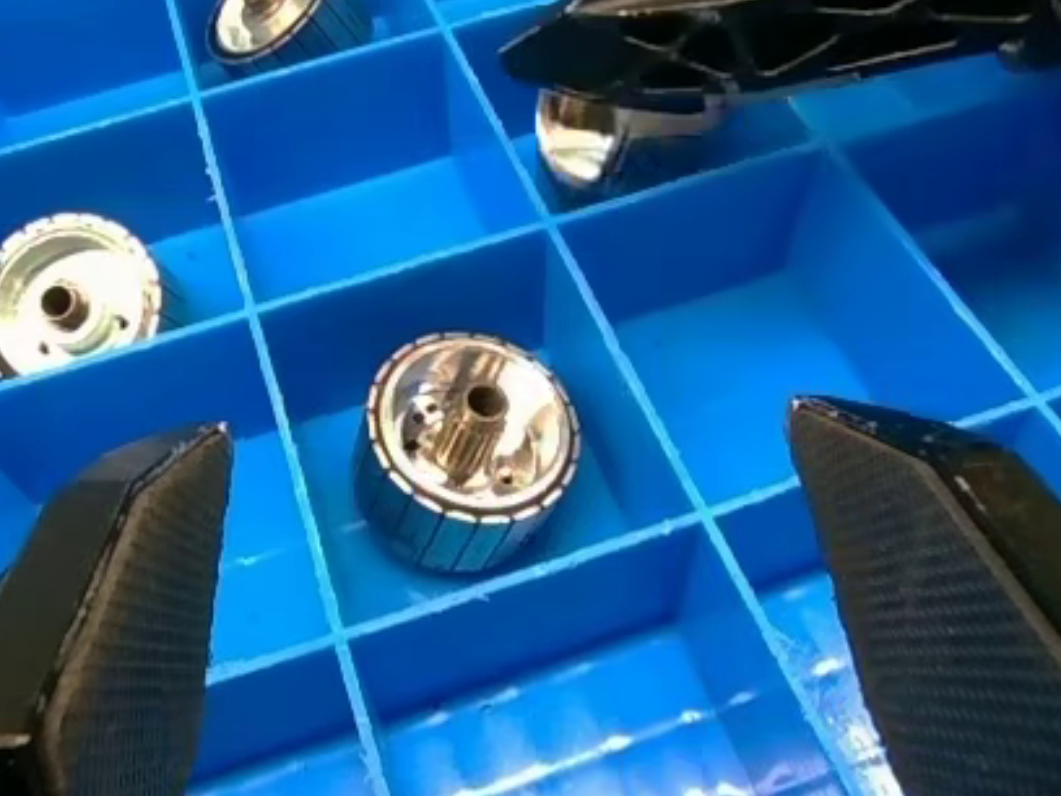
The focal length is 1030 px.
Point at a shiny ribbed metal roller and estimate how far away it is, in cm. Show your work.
Location: (466, 459)
Edge pixels: (379, 529), (543, 365)
Size in the image = √((543 − 379)² + (529 − 365)²) = 232 px
Physical size ≈ 4.0 cm
Depth = focal length × physical size ÷ size in the image = 1030 × 4.0 ÷ 232 = 17.8 cm
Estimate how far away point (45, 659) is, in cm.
6.4
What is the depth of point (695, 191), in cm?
18.4
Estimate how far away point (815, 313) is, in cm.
20.3
